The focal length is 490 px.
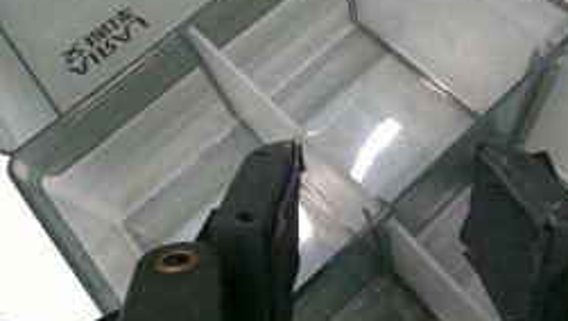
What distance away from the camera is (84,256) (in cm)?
10.6

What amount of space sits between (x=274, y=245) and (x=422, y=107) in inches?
3.25

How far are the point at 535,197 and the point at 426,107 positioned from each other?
0.072 metres

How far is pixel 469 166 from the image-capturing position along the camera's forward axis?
0.099 meters

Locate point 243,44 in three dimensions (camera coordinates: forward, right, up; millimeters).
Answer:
(163, -12, 37)

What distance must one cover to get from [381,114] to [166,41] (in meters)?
0.062

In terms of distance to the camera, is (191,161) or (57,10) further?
(57,10)

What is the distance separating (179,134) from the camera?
15.4cm

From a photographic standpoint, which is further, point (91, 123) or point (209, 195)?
point (209, 195)

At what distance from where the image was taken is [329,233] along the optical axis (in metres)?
0.129

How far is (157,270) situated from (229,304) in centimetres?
1.2

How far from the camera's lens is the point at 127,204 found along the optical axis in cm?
14.8

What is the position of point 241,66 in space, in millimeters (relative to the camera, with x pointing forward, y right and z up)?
(160, -13, 29)

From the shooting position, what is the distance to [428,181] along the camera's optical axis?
8.5 centimetres

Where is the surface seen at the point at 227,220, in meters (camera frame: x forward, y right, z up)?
(0.072, -0.008, -0.009)

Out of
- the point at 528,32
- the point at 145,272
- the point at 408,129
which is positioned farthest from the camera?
the point at 408,129

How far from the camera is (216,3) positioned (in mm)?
118

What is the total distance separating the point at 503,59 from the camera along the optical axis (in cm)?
10.7

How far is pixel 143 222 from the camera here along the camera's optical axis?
0.145 m

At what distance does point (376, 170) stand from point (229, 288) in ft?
0.240

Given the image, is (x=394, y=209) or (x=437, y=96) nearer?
(x=394, y=209)

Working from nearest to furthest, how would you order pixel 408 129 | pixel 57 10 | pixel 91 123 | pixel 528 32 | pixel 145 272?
1. pixel 145 272
2. pixel 528 32
3. pixel 91 123
4. pixel 408 129
5. pixel 57 10

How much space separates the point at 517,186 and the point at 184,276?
0.052 m
